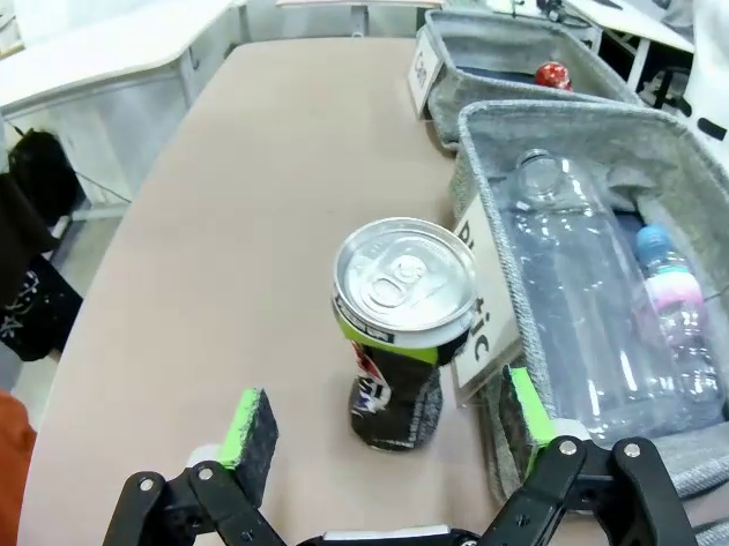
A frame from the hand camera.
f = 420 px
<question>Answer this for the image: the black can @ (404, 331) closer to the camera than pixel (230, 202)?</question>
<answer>yes</answer>
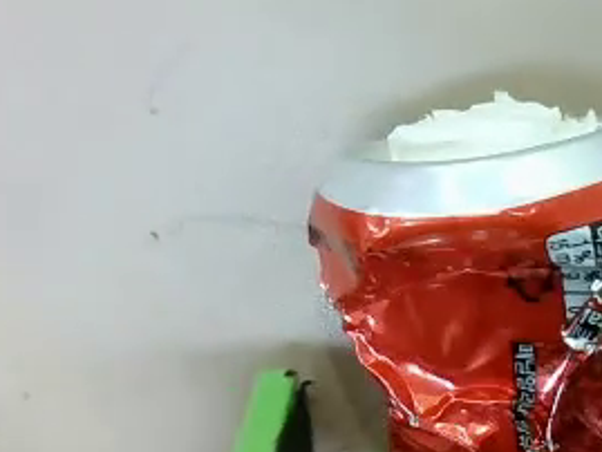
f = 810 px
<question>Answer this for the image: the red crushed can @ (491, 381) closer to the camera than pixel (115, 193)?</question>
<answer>yes</answer>
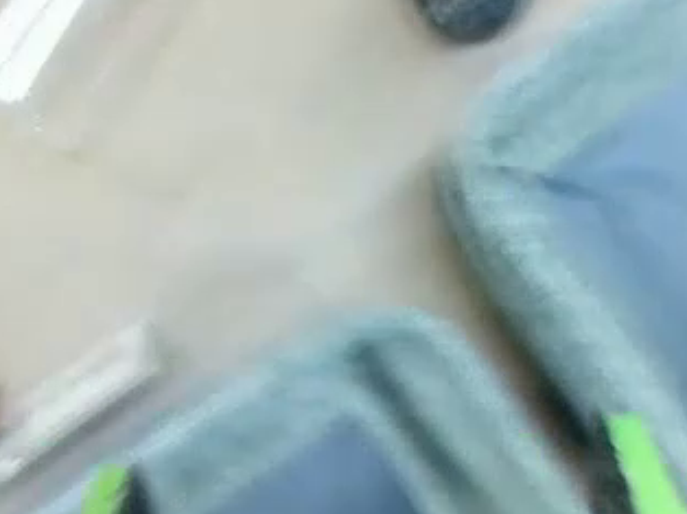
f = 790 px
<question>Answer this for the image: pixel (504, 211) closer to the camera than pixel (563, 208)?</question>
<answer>yes</answer>
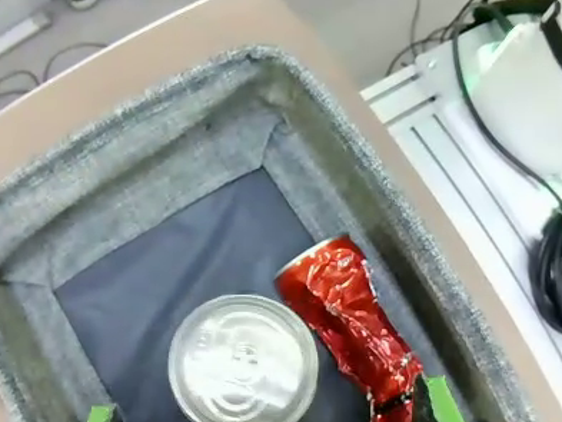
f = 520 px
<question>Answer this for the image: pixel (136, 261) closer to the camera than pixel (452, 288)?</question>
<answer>no</answer>
